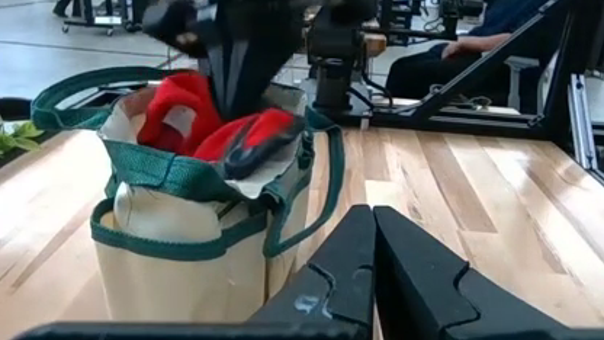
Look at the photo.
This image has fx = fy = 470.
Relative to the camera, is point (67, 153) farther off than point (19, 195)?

Yes

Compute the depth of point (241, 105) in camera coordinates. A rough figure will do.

Around 33 centimeters

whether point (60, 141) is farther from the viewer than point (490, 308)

Yes

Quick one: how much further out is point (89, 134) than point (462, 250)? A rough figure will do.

Around 22 centimeters

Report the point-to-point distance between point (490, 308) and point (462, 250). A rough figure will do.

Around 41 centimeters

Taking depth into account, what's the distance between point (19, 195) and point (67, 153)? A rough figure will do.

Around 11 centimeters

